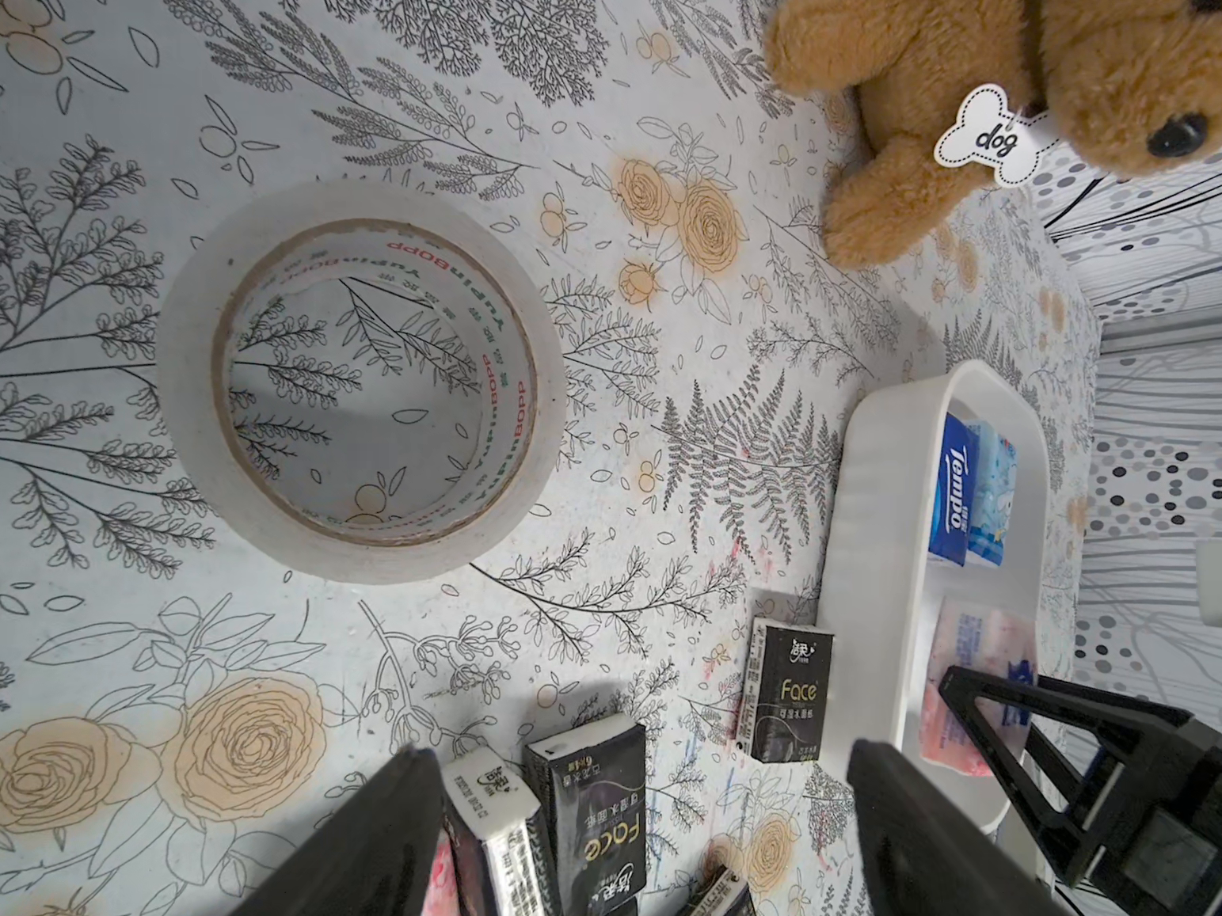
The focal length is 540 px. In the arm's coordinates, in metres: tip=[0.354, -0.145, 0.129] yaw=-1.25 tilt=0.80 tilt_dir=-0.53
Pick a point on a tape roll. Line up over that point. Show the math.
Tape roll: at (359, 381)
Going straight down, the gripper lands at: (431, 625)
Gap right in the image: about -0.024 m
Gap up in the image: about 0.077 m
Image right, in the arm's axes = (cos(yaw), sin(yaw)) = (cos(-1.25), sin(-1.25)) = (0.315, -0.949)
Image up, in the arm's axes = (-sin(yaw), cos(yaw)) = (0.949, 0.315)
Move = gap right * image right + gap up * image up = -0.024 * (0.315, -0.949) + 0.077 * (0.949, 0.315) = (0.066, 0.047) m
Target = tip + move = (0.354, -0.145) + (0.066, 0.047) = (0.420, -0.098) m
Length of the move = sqrt(0.066^2 + 0.047^2) = 0.081 m
Lined up before the move (within 0.02 m)? 0.081 >= 0.02, so no
